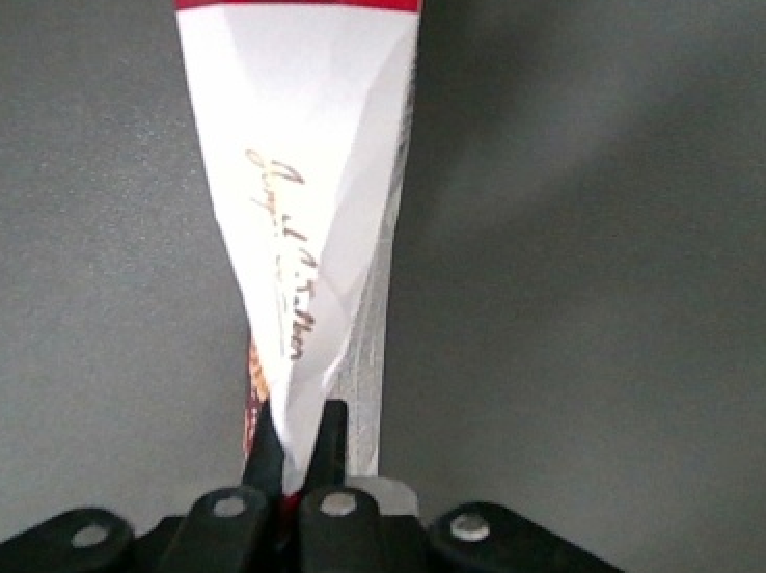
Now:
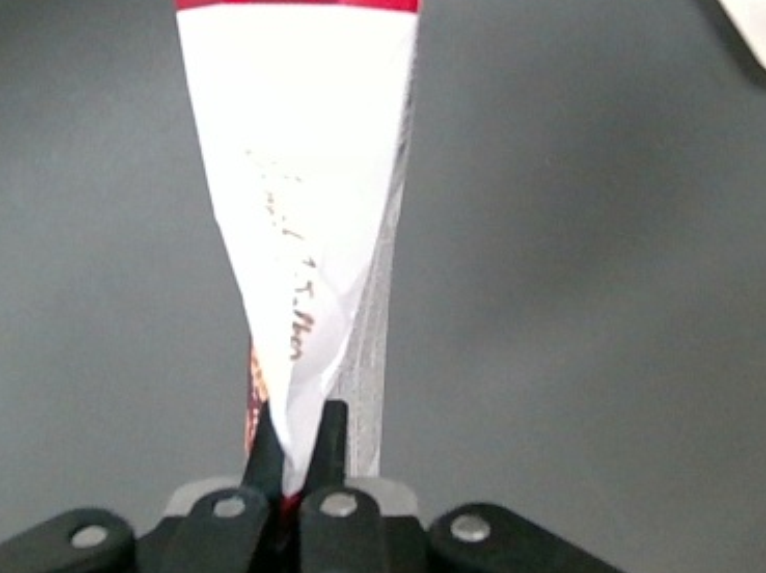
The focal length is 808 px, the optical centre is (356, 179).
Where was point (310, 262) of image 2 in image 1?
moved
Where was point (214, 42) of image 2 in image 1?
moved
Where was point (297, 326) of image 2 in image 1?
moved
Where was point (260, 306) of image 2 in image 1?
moved
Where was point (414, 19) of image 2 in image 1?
moved
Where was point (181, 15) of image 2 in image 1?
moved
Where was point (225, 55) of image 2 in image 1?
moved
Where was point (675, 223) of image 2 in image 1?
out of view
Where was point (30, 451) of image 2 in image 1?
out of view
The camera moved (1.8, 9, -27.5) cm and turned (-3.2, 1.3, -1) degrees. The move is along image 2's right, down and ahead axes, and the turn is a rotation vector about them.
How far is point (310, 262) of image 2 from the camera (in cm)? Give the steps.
Match in image 1: it moved, so can't triangulate
Estimated depth ≈ 13.0 cm
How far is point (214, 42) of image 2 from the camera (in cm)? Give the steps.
Match in image 1: it moved, so can't triangulate
Estimated depth ≈ 13.3 cm
